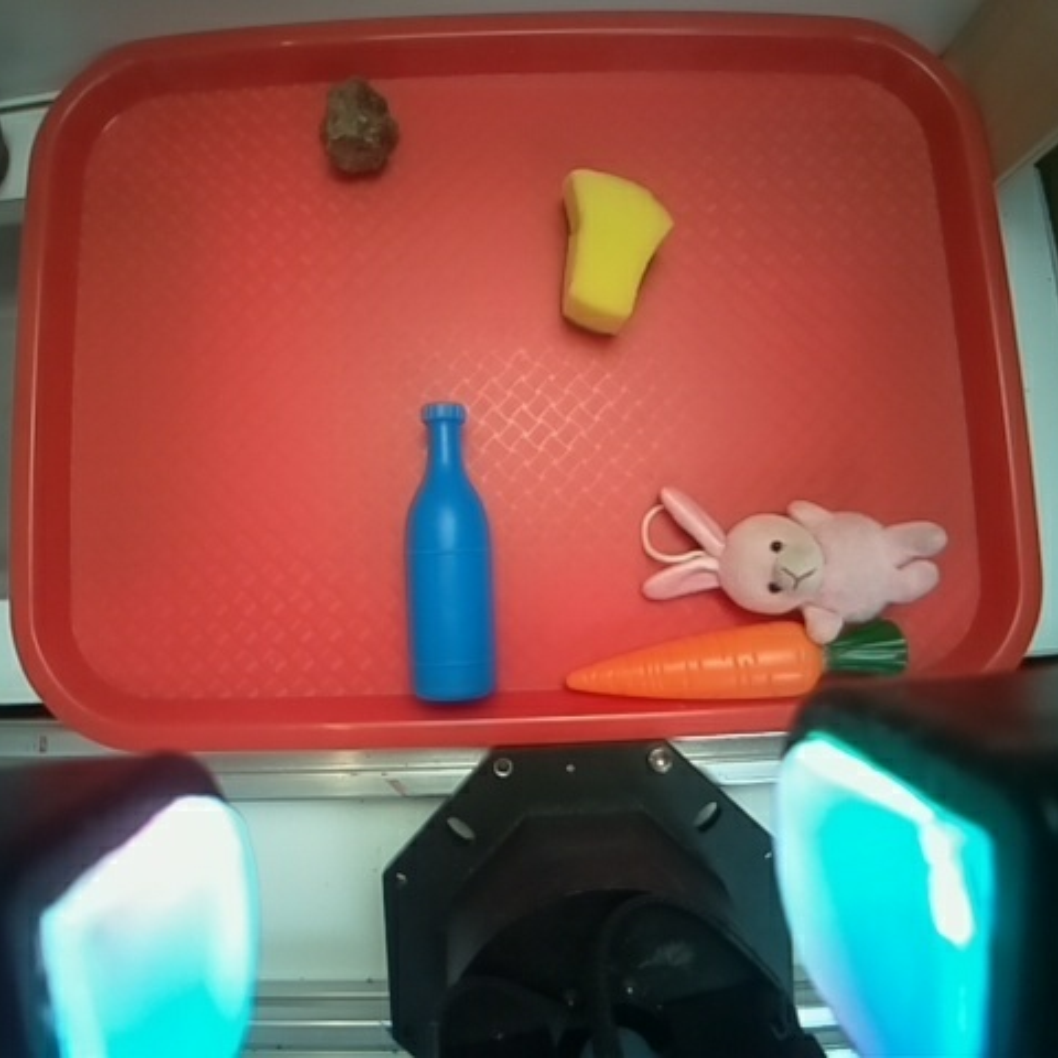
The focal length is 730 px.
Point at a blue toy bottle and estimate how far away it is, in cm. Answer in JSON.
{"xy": [448, 563], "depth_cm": 27.7}
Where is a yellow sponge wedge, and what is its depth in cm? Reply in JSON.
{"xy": [611, 247], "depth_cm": 29.2}
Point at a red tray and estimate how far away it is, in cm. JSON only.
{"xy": [184, 444], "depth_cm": 29.6}
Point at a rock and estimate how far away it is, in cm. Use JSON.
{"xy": [360, 126], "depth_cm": 29.5}
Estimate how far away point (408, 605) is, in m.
0.293
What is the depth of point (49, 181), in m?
0.293
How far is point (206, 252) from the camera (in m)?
0.303
